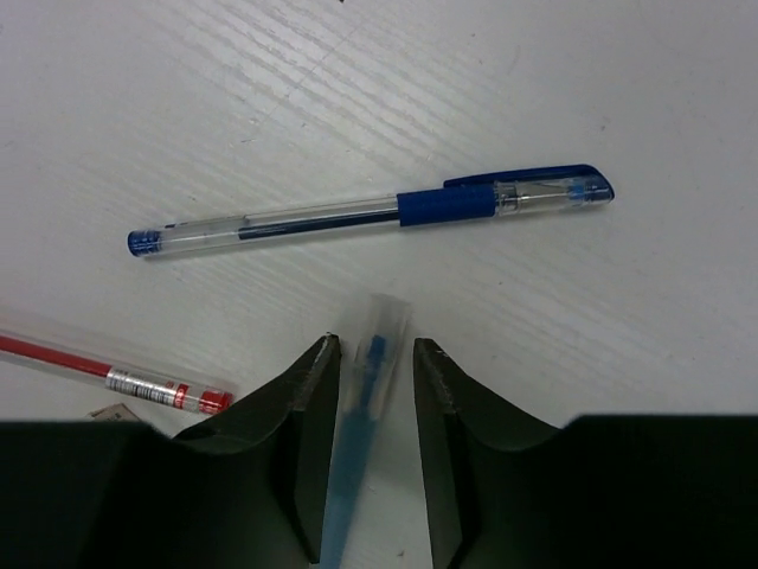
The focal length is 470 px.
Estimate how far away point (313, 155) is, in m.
0.145
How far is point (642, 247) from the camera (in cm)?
14.8
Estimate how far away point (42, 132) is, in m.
0.145
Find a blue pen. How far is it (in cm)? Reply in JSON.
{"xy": [495, 195], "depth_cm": 13.9}
